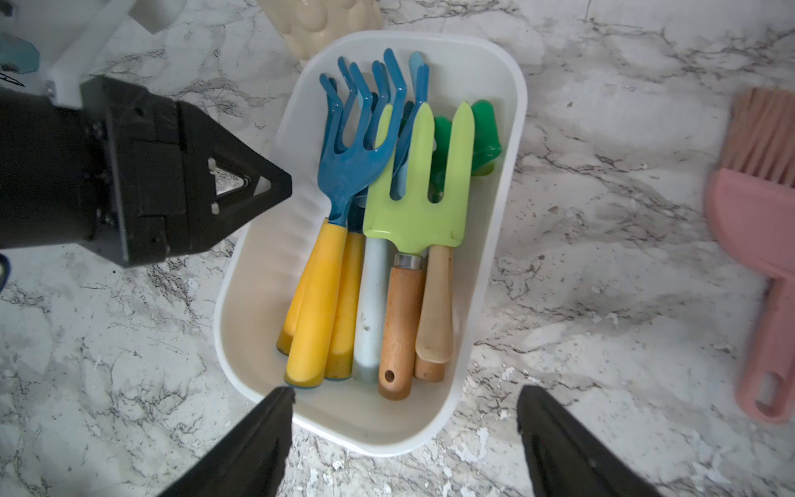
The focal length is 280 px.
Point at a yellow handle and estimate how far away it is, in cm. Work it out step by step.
Pixel: (319, 306)
Endpoints: (302, 302), (335, 309)
Size in pixels = √((335 − 302)² + (309 − 302)²) = 34 px
Actual size ≈ 2.3 cm
Depth = focal length × actual size ÷ size in pixels = 280 × 2.3 ÷ 34 = 18.9 cm
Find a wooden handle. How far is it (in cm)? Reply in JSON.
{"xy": [407, 280], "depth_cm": 17.7}
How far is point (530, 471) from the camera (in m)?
0.09
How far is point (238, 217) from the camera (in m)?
0.15
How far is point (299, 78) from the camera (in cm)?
21.0
